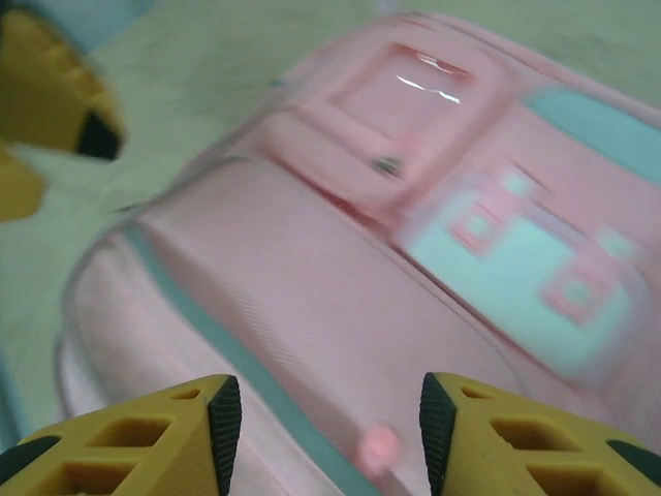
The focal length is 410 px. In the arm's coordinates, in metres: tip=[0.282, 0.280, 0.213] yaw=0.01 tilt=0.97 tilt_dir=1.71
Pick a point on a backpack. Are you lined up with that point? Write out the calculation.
Backpack: pixel (311, 311)
Spot straight below the gripper: (379, 433)
Offset right in the picture ≈ -0.033 m
Offset up in the picture ≈ 0.061 m
Picture right, in the arm's axes = (cos(yaw), sin(yaw)) = (cos(0.01), sin(0.01)) = (1.000, 0.010)
Picture up, in the arm's axes = (-sin(yaw), cos(yaw)) = (-0.010, 1.000)
Move = offset right × picture right + offset up × picture up = -0.033 × (1.000, 0.010) + 0.061 × (-0.010, 1.000) = (-0.034, 0.061) m
New position = tip + move = (0.282, 0.280) + (-0.034, 0.061) = (0.248, 0.341) m
Length of the move = √((-0.034)² + 0.061²) = 0.070 m
Lined up (within 0.02 m)? 0.070 ≥ 0.02, so no
